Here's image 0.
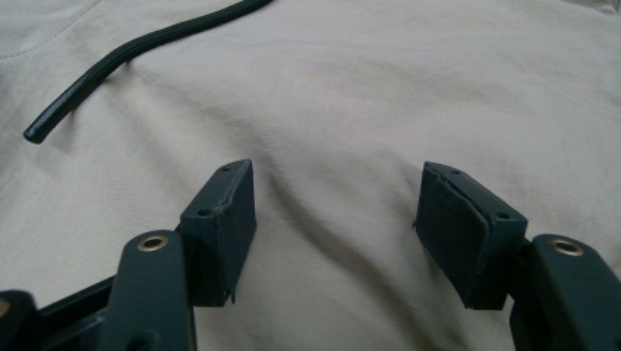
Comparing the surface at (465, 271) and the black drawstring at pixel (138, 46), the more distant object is the black drawstring at pixel (138, 46).
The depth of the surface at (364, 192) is 133 millimeters.
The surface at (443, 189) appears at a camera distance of 91 millimeters.
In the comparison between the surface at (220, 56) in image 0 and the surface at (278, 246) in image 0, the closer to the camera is the surface at (278, 246) in image 0.
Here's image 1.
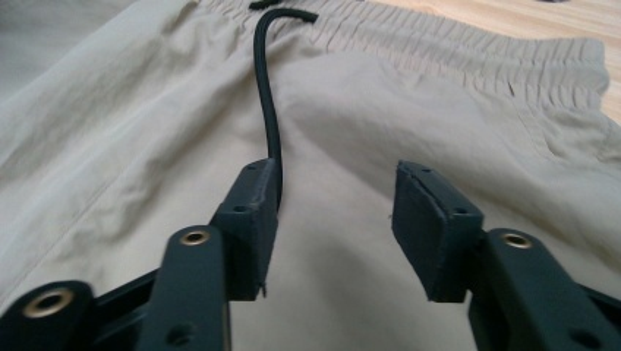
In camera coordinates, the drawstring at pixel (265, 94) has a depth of 169 millimeters.
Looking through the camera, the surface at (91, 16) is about 227 millimeters away.
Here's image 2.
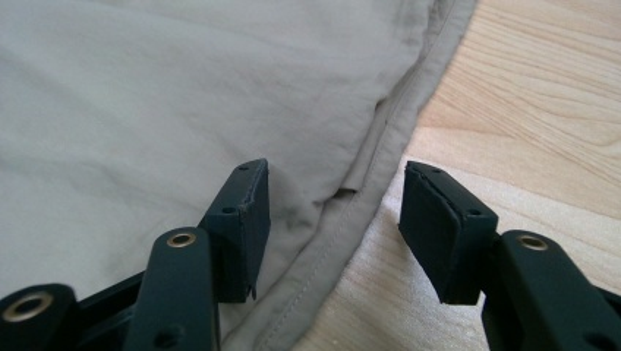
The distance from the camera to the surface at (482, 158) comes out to 127 millimeters.
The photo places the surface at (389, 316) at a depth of 102 millimeters.
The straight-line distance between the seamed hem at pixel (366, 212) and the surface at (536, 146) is 84 millimeters.
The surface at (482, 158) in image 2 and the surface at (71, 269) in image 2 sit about 146 millimeters from each other.
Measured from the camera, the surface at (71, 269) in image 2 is 91 millimeters away.
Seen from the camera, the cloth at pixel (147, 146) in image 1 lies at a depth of 157 millimeters.
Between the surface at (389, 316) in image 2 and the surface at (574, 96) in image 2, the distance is 129 millimeters.
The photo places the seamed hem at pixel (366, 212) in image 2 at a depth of 100 millimeters.
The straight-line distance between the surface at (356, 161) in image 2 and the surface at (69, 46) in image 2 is 135 millimeters.
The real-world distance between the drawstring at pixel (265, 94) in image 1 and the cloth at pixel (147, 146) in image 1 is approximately 65 millimeters.
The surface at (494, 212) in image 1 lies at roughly 132 millimeters from the camera.
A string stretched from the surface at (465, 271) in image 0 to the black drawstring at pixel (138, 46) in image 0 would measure 200 millimeters.
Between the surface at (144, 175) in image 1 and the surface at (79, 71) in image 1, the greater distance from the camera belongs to the surface at (79, 71) in image 1.
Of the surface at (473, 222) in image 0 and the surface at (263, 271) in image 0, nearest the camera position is the surface at (473, 222) in image 0.
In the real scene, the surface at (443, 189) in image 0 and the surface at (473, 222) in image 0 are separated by 16 millimeters, point to point.
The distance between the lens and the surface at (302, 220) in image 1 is 140 millimeters.
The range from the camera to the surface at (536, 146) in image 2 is 130 millimeters.
